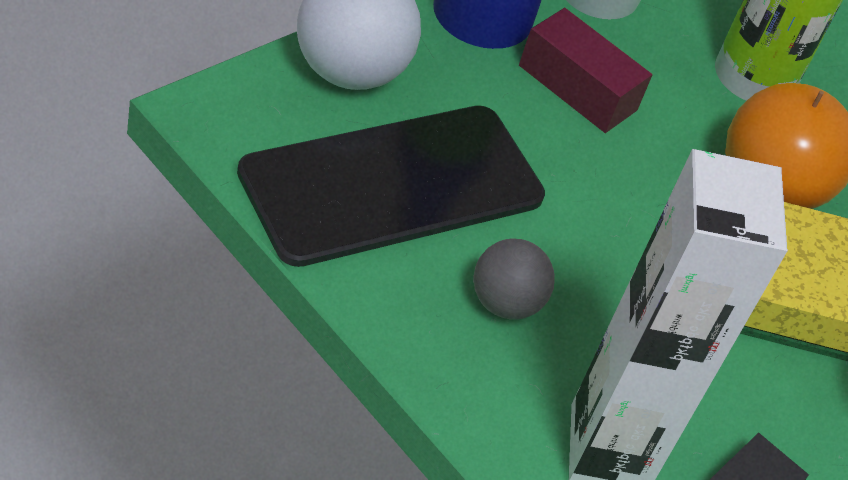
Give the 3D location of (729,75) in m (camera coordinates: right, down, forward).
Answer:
(0.178, -0.096, 0.945)

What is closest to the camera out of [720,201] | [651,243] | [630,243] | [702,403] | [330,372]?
[720,201]

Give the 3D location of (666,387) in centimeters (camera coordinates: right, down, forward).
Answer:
(10.3, 6.3, 69.0)

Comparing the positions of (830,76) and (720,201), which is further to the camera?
(830,76)

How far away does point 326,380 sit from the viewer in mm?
1683

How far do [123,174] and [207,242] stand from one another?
0.130 m

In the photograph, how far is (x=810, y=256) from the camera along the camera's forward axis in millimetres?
831

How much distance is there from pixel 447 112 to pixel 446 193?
2.32 inches

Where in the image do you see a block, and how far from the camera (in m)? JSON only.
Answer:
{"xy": [585, 69], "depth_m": 0.891}

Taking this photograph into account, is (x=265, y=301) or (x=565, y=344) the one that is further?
(x=265, y=301)

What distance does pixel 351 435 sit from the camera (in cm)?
164.6

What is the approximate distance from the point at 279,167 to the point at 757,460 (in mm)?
278

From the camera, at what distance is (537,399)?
779 millimetres

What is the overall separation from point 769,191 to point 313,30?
301mm

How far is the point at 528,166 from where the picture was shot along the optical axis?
2.840 feet

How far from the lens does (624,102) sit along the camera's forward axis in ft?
2.933

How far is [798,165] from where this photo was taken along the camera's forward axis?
847 millimetres

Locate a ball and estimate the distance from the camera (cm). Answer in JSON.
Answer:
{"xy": [514, 279], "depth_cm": 77.8}

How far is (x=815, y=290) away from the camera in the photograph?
0.816 metres
